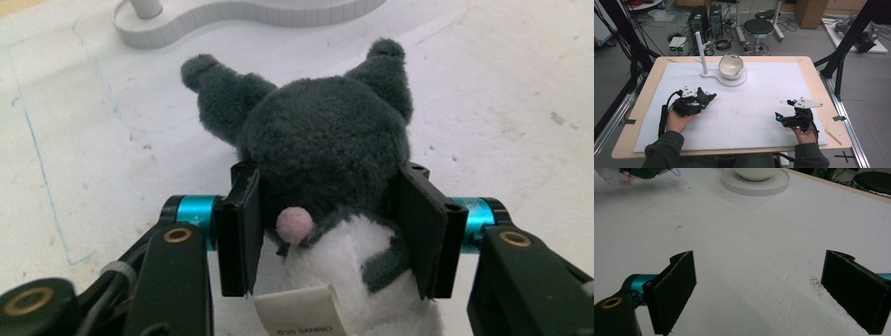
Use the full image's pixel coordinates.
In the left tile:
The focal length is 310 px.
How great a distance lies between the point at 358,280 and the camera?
6.8 centimetres

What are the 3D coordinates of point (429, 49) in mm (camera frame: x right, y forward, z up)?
(96, 219, 86)

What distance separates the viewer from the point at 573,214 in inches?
6.17

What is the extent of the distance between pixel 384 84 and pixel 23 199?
209mm

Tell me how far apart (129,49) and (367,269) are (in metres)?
0.25

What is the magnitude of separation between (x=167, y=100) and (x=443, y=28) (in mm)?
210

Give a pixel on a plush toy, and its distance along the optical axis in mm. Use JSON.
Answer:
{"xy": [323, 150], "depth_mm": 77}

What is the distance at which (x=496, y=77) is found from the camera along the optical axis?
20.4cm

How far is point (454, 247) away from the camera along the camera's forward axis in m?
0.07

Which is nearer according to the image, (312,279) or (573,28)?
(312,279)

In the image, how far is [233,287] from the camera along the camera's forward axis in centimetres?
7.3

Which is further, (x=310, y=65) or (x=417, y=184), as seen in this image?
(x=310, y=65)

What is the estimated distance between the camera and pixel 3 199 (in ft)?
0.58

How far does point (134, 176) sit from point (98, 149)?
36mm

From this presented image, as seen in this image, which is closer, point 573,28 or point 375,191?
point 375,191

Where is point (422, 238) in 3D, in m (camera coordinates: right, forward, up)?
(0.031, 0.075, -0.017)

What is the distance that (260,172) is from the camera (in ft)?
0.28

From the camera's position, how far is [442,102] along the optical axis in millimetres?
196

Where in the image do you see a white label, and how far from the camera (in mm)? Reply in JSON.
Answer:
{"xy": [297, 314], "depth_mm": 61}
